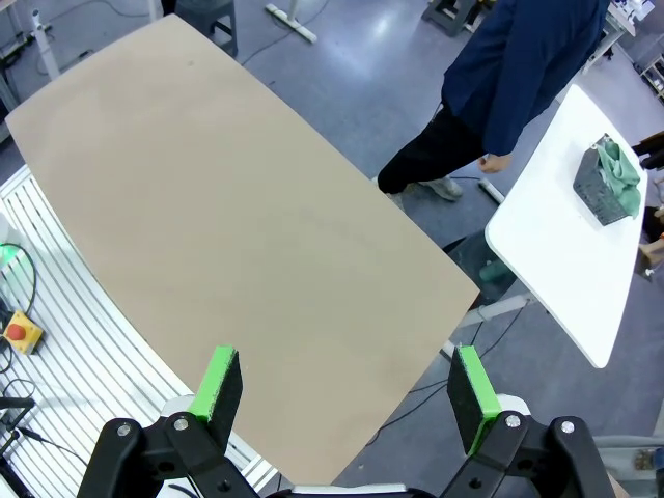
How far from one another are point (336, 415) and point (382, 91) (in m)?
2.080

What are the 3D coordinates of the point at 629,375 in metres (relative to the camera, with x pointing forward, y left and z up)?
(2.054, -2.181, -0.866)

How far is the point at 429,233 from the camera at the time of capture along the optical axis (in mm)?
1965

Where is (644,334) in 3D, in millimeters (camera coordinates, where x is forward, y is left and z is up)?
(2223, -2499, -618)

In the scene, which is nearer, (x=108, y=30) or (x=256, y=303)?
(x=256, y=303)

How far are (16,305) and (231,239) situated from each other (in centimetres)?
60.2

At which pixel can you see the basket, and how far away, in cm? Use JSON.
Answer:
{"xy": [597, 193], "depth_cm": 104.4}

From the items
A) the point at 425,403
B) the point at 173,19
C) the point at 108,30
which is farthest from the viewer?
the point at 108,30

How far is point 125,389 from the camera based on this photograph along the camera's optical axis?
71.2cm

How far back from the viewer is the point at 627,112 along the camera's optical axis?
3.179 metres

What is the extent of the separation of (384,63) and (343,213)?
197.1cm

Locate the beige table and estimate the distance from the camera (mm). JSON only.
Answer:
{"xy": [209, 187], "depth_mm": 768}

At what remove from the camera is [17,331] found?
59.0 centimetres

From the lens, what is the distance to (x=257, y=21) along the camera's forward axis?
7.213 feet

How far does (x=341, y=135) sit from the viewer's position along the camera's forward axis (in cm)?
202.6

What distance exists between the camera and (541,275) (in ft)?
3.079

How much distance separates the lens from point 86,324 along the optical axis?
0.731 meters

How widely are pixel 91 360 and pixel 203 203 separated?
1.464ft

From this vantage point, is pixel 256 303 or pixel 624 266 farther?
pixel 624 266
